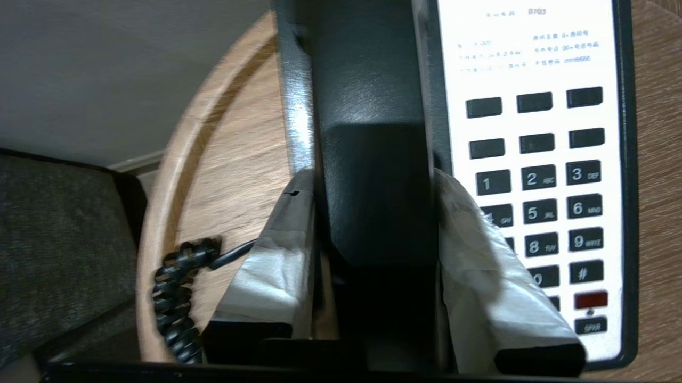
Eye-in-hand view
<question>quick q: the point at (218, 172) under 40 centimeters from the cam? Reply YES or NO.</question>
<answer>YES</answer>
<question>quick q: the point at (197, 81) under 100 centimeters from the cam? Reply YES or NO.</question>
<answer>YES</answer>
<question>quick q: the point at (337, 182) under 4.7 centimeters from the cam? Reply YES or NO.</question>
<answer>NO</answer>
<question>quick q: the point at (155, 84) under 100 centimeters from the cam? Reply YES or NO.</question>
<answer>YES</answer>
